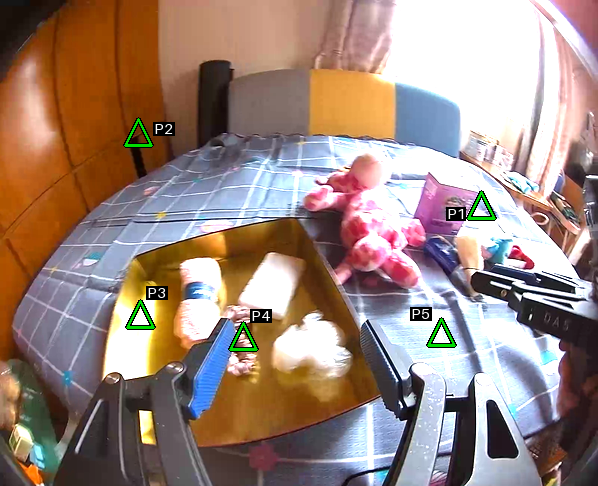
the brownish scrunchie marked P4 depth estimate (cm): 24.2
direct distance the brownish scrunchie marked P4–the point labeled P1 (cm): 71.8
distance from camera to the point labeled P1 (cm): 51.2
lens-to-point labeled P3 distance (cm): 27.8
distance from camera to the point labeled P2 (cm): 83.4
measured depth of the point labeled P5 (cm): 25.0
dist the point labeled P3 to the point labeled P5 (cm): 42.5
